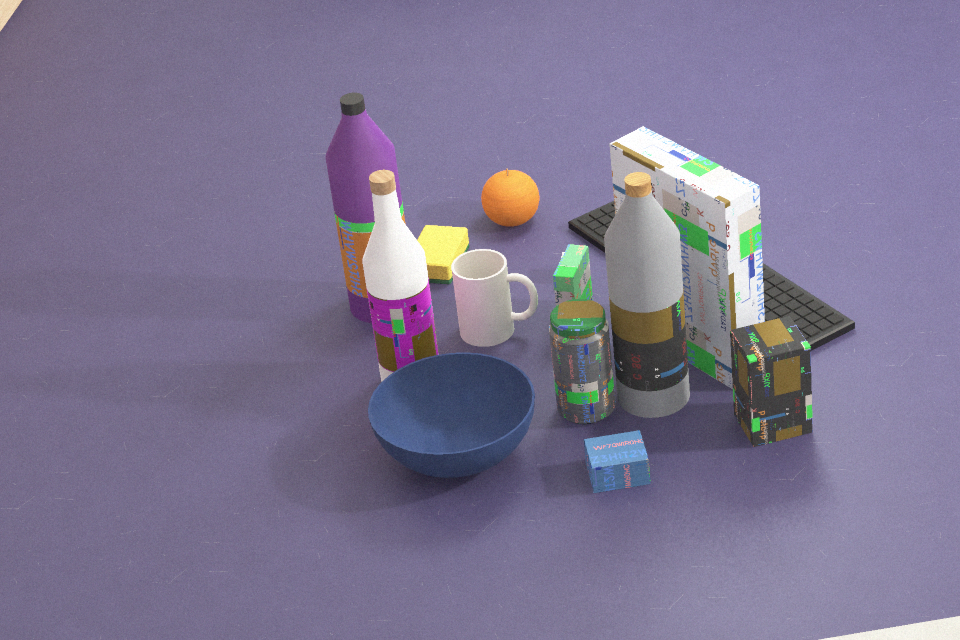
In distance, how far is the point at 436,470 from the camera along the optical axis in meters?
2.672

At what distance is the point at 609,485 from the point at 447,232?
0.570 m

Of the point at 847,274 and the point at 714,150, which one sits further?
the point at 714,150

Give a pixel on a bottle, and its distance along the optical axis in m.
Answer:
(397, 284), 2.767 m

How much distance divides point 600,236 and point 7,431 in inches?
32.25

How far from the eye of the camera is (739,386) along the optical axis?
2716 mm

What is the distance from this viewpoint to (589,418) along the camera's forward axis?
2.775 meters

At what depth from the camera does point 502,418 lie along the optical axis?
2787mm

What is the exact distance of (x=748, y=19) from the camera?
358.2 centimetres

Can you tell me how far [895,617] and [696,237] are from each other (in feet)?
1.742

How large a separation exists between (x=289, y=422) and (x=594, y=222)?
0.540 m

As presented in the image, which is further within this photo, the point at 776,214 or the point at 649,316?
the point at 776,214

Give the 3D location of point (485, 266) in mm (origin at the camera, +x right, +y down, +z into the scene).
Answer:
(7, -68, 2950)

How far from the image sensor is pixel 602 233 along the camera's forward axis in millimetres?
3097

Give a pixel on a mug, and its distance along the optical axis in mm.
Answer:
[487,297], 2898 mm

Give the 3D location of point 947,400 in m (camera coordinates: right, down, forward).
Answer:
(0.557, 0.096, 2.753)

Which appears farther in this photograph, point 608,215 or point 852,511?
point 608,215

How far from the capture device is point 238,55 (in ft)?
12.002

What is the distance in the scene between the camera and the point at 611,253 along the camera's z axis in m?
2.673
